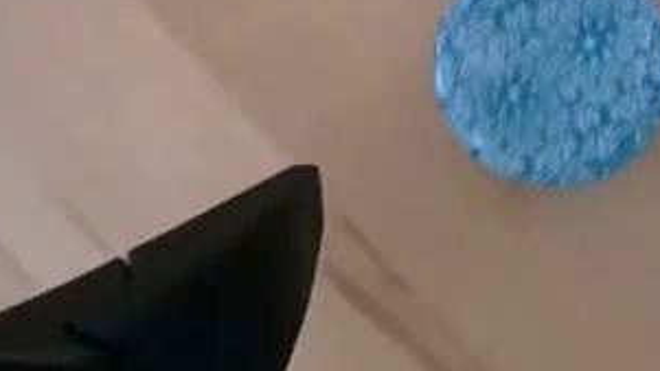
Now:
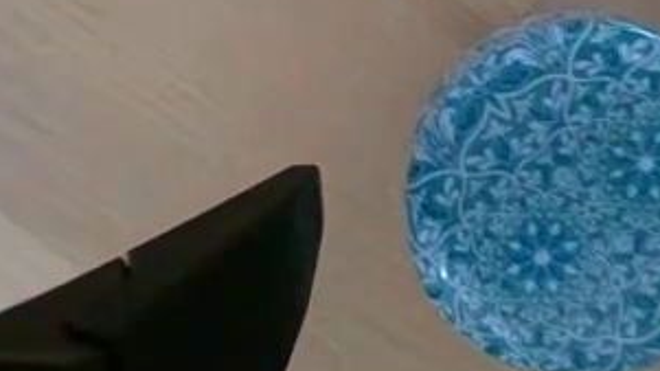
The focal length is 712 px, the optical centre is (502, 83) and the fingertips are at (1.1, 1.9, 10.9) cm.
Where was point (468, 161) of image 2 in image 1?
[476, 23]
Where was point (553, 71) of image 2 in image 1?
out of view
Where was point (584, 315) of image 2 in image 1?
[537, 137]
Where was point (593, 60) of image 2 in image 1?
out of view
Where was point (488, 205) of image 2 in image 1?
[484, 53]
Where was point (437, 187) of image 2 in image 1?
[454, 35]
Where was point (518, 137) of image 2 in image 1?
[510, 11]
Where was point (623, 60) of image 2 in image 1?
out of view
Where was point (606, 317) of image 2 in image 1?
[551, 141]
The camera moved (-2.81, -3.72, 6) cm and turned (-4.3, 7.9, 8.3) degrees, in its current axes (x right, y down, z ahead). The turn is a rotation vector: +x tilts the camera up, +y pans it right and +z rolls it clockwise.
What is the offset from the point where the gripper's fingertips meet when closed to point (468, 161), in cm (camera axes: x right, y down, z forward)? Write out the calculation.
Match in image 1: (476, 23)
Lens distortion: small
Without the rotation = (476, 23) rotated by (4.3, -7.9, -8.3) degrees = (364, -21)
Disparity in y = -21 − 161 = -182 px
Pixels from centre = -21 − 83 = -104 px
Depth = (focal length × move down − pixels from centre × move ahead) / disparity = (712 × (-3.72) − (-104) × 6) / (-182) = (-2648.64 − (-624)) / (-182) = -2024.64 / (-182) = 11.1 cm
Right of the camera = (x − centre x) × depth / focal length = (468 − 502) × 11.1 / 712 = -0.5 cm
Down from the camera = (y − centre y) × depth / focal length = (161 − 83) × 11.1 / 712 = 1.2 cm
From the fingertips = (right, down, depth) − fingertips = (-0.5, 1.2, 11.1) − (1.1, 1.9, 10.9) = (-1.6, -0.7, 0.2) cm
Between the fingers? yes
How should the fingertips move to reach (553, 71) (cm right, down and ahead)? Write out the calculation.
Match in image 1: out of view, so can't triangulate
Estimated depth ≈ 11.0 cm
Right of the camera = (x − centre x) × depth / focal length = (553 − 502) × 11.0 / 712 = 0.8 cm
Down from the camera = (y − centre y) × depth / focal length = (71 − 83) × 11.0 / 712 = -0.2 cm
From the fingertips = (right, down, depth) − fingertips = (0.8, -0.2, 11.0) − (1.1, 1.9, 10.9) = (-0.3, -2.1, 0.1) cm
Between the fingers? no
